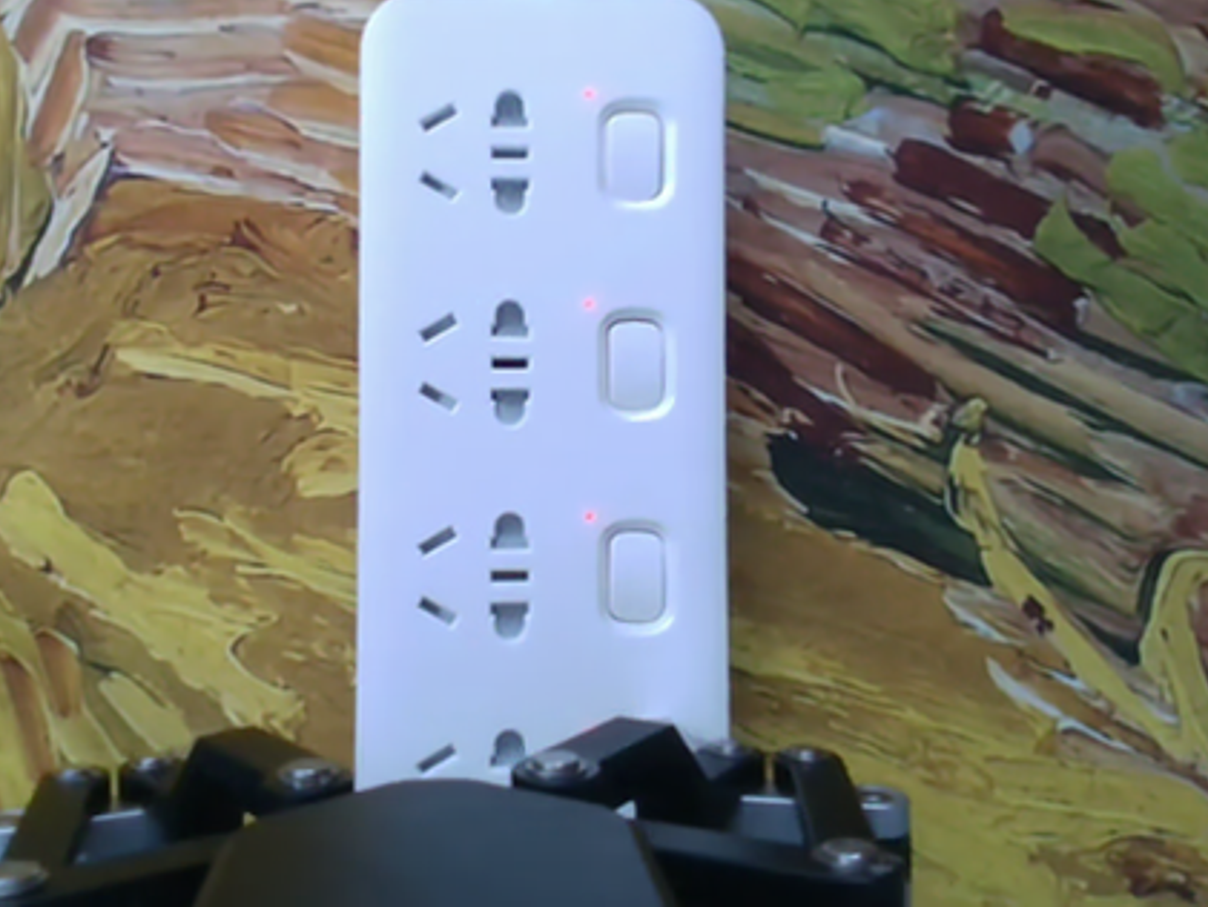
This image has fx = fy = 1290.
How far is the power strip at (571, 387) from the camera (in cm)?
25.7
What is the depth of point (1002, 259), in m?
0.288
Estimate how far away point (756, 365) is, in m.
0.286
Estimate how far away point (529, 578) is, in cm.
25.5
